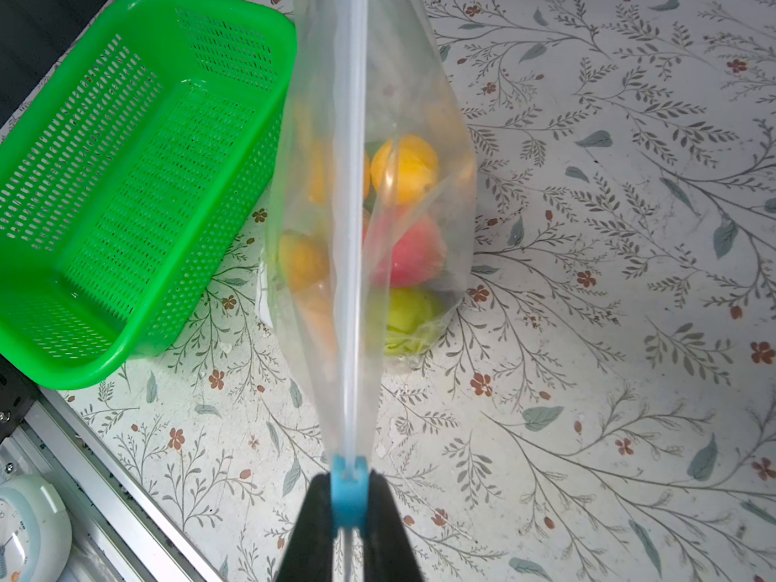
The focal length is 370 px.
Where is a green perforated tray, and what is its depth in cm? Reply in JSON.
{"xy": [95, 222], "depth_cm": 45.4}
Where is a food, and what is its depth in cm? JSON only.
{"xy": [405, 342], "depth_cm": 28.3}
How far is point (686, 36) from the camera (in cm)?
36.9
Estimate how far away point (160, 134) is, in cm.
47.3
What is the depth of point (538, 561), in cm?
27.6
